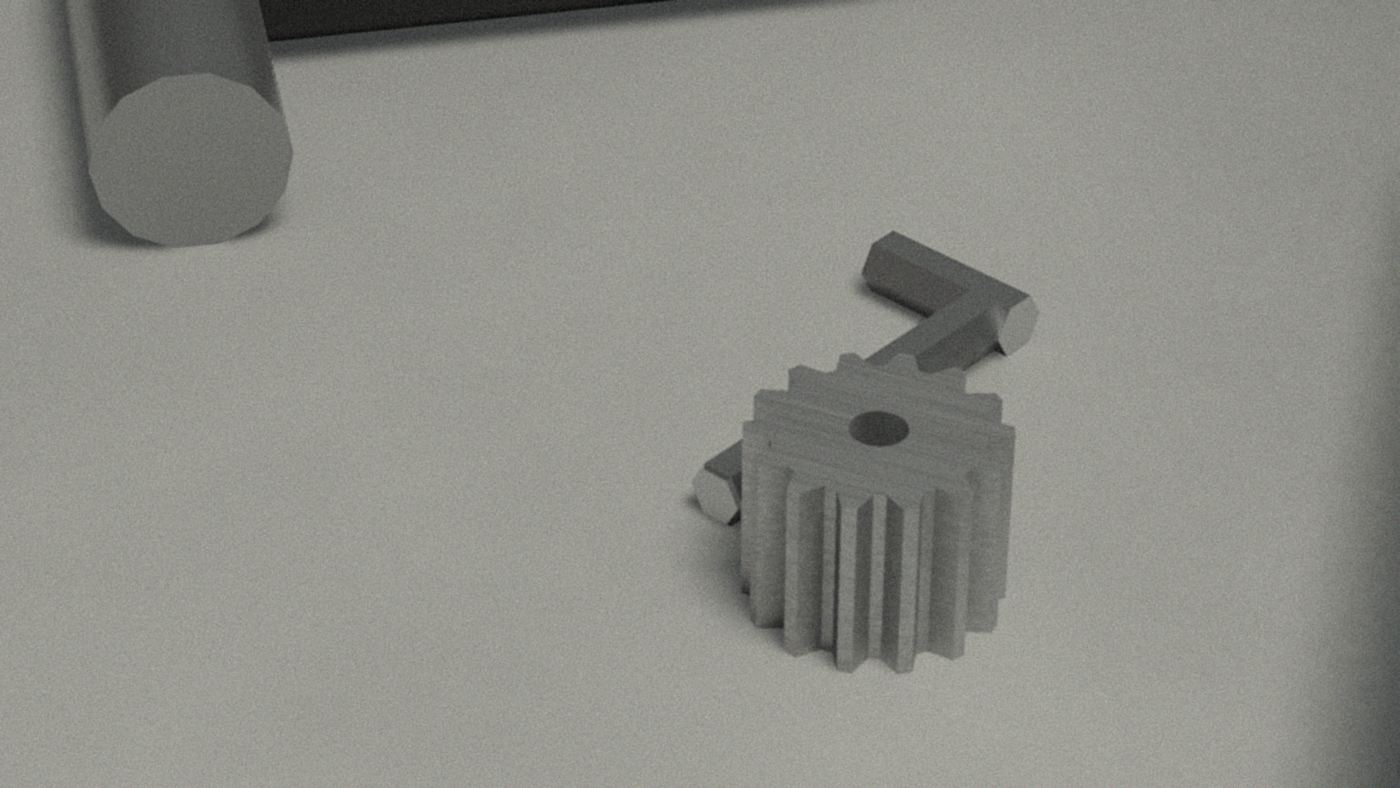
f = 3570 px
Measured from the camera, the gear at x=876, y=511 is 39.6 centimetres away.
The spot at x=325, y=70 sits 51.8 centimetres from the camera.
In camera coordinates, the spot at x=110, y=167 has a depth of 47.0 centimetres.
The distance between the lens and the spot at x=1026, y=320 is 45.8 centimetres.
